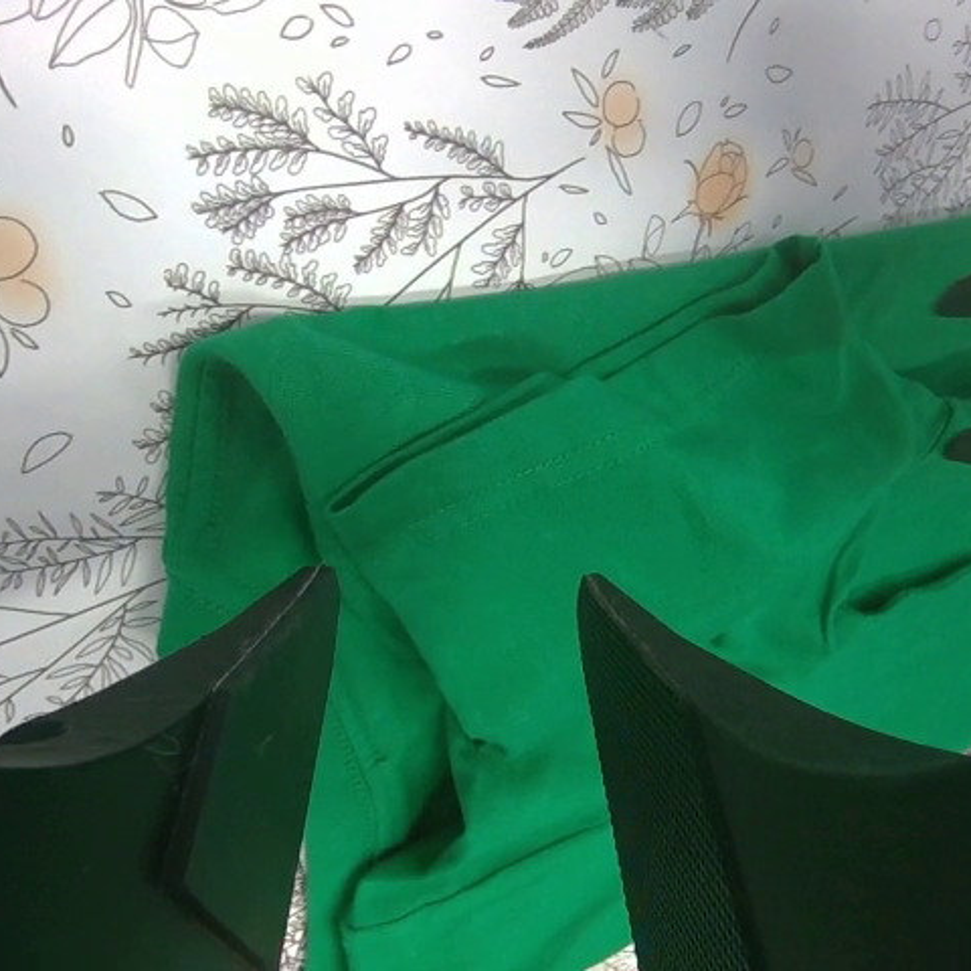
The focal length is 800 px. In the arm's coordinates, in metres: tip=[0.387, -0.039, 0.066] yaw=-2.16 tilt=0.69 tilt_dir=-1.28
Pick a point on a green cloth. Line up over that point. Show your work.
Green cloth: pixel (709, 435)
Going straight down, the gripper lands at: (397, 539)
Offset right in the image ≈ 0.095 m
Offset up in the image ≈ 0.008 m
Image right, in the arm's axes = (cos(yaw), sin(yaw)) = (cos(-2.16), sin(-2.16)) = (-0.556, -0.831)
Image up, in the arm's axes = (-sin(yaw), cos(yaw)) = (0.831, -0.556)
Move = offset right × image right + offset up × image up = 0.095 × (-0.556, -0.831) + 0.008 × (0.831, -0.556) = (-0.046, -0.083) m
New position = tip + move = (0.387, -0.039) + (-0.046, -0.083) = (0.341, -0.122) m
Length of the move = √((-0.046)² + (-0.083)²) = 0.095 m
Lined up before moving (within 0.02 m)? 0.095 ≥ 0.02, so no
